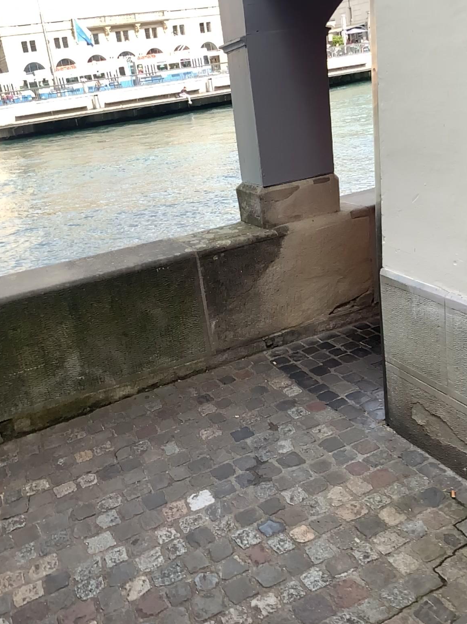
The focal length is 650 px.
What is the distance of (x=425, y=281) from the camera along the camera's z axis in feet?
7.55

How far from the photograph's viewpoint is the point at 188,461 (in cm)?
280

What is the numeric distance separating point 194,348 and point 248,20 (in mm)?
1729

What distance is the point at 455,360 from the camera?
7.26ft

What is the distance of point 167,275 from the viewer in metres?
3.36

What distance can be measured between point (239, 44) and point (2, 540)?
254 centimetres

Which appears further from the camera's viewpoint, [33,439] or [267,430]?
[33,439]

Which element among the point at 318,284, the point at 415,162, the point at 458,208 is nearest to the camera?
the point at 458,208

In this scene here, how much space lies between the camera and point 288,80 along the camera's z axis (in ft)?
11.2

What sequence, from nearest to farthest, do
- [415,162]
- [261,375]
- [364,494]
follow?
1. [415,162]
2. [364,494]
3. [261,375]

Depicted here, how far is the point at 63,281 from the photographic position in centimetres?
320

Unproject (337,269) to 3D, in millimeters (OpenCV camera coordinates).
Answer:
(610, -251, 3787)

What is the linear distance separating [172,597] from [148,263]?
1.75m

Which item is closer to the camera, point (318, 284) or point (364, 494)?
point (364, 494)

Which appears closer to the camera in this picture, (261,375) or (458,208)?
(458,208)

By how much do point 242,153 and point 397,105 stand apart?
138 centimetres

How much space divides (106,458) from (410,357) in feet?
4.62

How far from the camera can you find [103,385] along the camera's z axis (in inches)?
133

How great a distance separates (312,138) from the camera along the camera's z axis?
3.57 m

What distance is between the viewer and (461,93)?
6.30 feet

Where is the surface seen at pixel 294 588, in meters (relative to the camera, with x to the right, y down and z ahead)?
(0.19, 0.86, 2.02)

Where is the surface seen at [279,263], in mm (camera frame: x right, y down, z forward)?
(258, -273, 3618)

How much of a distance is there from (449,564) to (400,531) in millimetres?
210
